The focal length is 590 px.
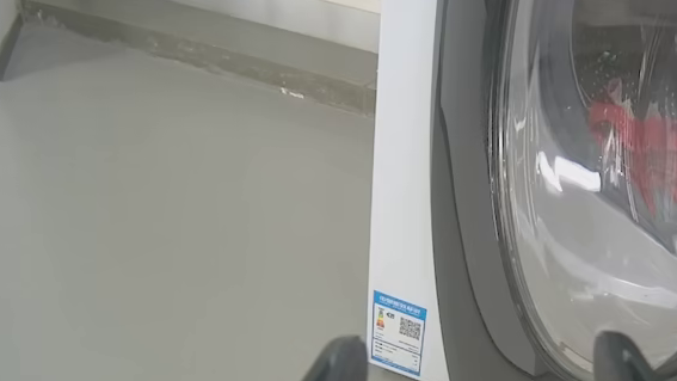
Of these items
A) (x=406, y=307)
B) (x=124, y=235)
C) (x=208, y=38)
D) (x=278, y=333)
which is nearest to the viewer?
(x=406, y=307)

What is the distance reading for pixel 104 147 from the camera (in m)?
1.318

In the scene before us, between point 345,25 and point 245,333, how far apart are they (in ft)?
3.469

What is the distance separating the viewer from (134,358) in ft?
2.534

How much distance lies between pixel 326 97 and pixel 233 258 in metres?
0.689

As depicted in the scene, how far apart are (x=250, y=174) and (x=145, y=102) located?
461 mm

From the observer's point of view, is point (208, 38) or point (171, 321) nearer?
point (171, 321)

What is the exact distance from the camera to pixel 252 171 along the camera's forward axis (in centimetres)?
124.3

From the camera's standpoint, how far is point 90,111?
1.486m

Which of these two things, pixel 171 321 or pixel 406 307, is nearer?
pixel 406 307

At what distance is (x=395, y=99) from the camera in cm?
55.6

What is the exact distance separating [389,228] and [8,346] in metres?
0.507

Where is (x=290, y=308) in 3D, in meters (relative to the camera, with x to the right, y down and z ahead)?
(-0.067, 0.172, 0.857)

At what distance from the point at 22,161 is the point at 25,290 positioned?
43.2 cm

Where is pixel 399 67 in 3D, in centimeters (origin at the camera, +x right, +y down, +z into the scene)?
(5.6, -10.6, 54.1)

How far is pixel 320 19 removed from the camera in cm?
168.8

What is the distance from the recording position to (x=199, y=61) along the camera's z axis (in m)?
1.720

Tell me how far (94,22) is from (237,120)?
2.068ft

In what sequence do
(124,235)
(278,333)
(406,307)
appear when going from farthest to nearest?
(124,235) → (278,333) → (406,307)

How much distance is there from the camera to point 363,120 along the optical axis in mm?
1503

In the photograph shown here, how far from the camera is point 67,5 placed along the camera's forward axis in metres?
1.884

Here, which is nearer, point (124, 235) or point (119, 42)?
point (124, 235)

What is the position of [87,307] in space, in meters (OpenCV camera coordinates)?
(-0.331, 0.163, 0.862)
